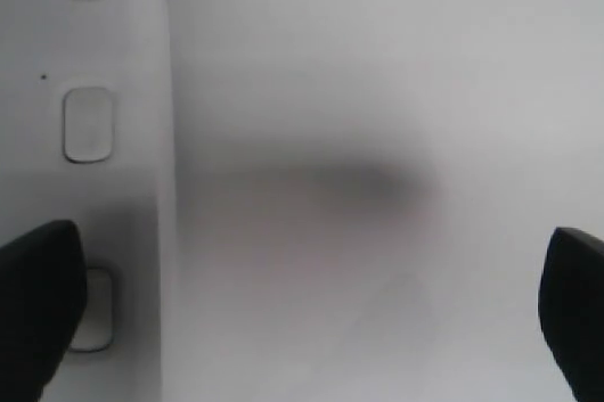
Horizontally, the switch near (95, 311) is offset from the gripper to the left.
